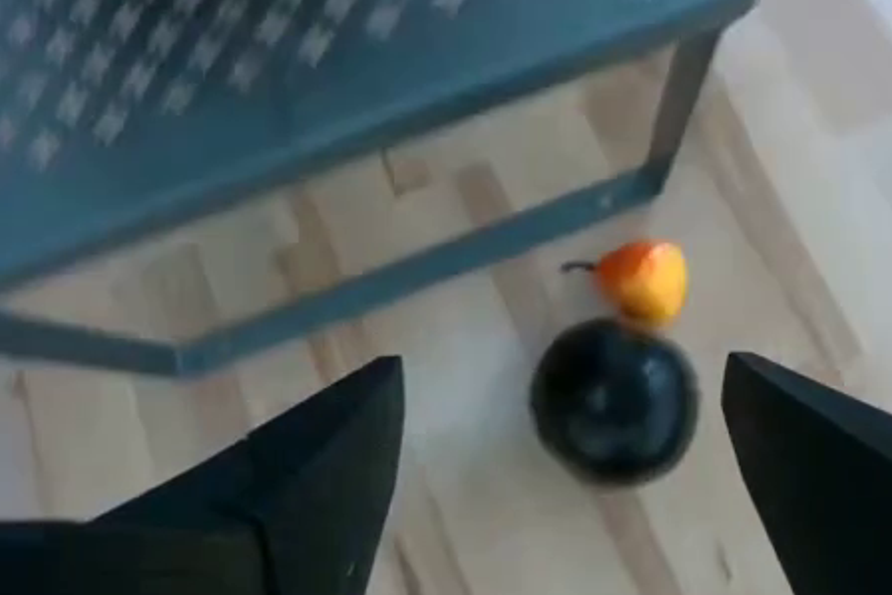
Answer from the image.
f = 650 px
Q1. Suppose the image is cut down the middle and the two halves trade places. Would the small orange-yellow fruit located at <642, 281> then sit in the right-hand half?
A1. no

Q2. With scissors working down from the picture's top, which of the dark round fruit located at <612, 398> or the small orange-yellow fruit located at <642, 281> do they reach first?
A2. the small orange-yellow fruit

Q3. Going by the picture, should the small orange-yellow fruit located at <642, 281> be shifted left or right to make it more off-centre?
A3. right

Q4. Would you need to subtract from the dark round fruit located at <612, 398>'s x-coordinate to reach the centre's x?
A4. yes

